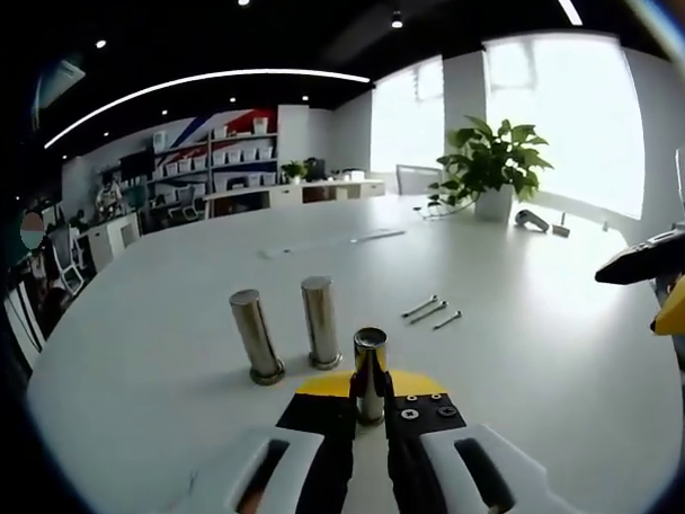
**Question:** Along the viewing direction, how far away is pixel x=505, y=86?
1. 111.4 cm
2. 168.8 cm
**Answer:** 2

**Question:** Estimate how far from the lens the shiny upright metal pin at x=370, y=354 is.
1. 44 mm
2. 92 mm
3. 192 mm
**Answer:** 2

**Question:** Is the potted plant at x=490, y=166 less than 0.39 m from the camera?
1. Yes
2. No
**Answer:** 2

